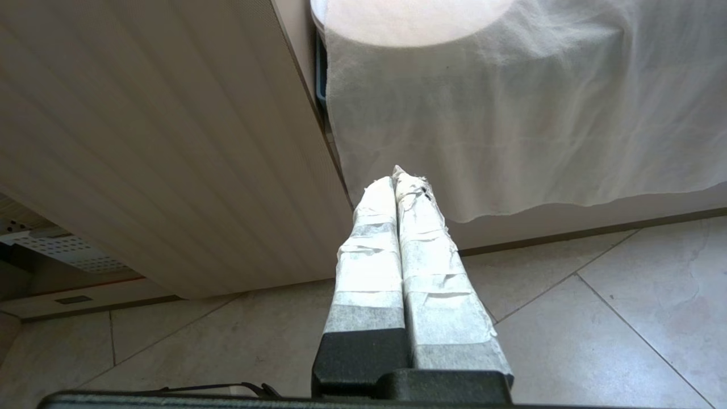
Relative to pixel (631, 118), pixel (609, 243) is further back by 27.2 centimetres.
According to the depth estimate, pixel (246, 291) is 79.1 centimetres from the camera.
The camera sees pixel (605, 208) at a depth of 60.9 centimetres.
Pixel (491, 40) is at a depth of 36.2 centimetres.
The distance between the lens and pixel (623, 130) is 43.4 centimetres.
